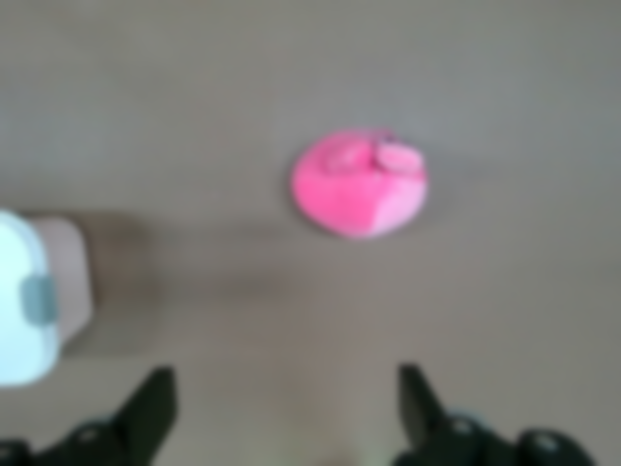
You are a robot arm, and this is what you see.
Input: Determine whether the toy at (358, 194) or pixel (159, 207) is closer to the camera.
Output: the toy at (358, 194)
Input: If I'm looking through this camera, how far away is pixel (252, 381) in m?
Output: 0.664 m
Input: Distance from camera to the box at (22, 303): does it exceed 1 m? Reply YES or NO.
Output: NO
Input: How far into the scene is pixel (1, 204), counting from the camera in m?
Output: 0.619 m
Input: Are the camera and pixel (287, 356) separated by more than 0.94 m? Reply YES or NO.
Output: NO
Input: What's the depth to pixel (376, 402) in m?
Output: 0.666 m
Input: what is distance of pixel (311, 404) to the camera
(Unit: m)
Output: 0.669 m
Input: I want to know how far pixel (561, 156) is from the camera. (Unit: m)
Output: 0.589 m
